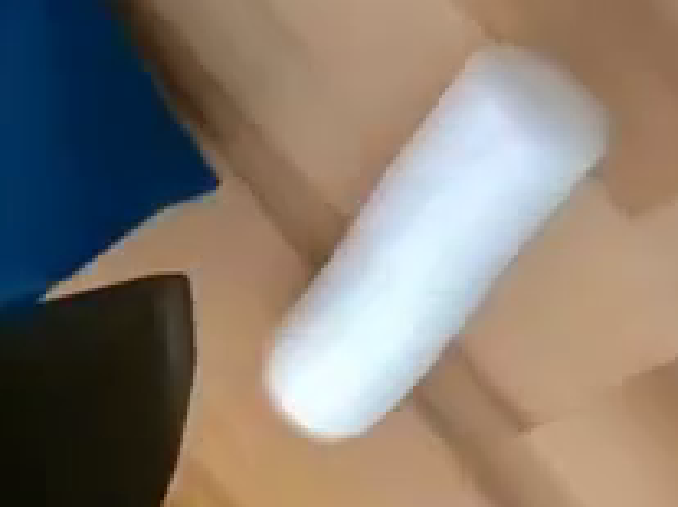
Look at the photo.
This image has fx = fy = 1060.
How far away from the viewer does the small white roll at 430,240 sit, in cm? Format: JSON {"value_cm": 17.1}
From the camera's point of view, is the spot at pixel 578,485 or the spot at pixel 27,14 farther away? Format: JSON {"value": "spot at pixel 578,485"}
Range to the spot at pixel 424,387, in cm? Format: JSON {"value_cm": 21.8}
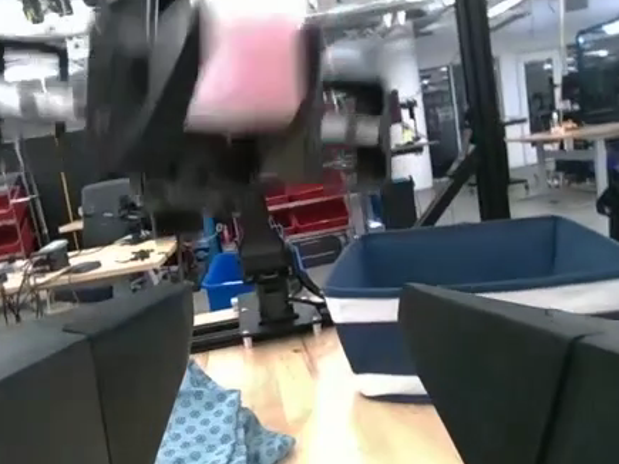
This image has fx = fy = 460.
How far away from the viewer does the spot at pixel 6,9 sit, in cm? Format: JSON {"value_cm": 382.6}
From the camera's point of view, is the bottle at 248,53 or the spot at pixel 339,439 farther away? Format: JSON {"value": "spot at pixel 339,439"}
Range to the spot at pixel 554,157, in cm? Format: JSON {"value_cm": 500.0}
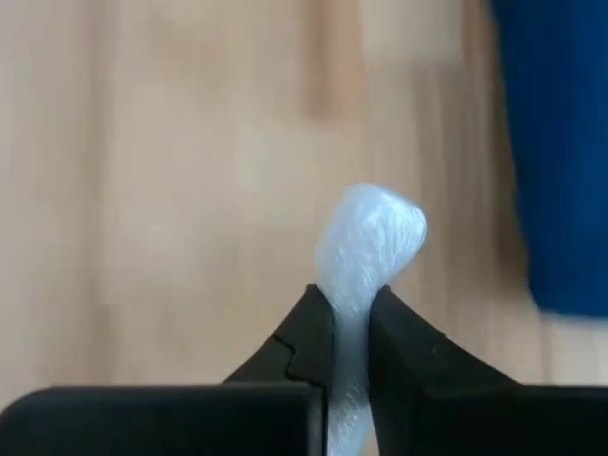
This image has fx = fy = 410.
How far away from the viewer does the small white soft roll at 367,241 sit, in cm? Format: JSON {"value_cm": 10.9}
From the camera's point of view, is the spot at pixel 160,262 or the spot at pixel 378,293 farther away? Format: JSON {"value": "spot at pixel 160,262"}
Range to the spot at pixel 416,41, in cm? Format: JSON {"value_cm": 15.7}
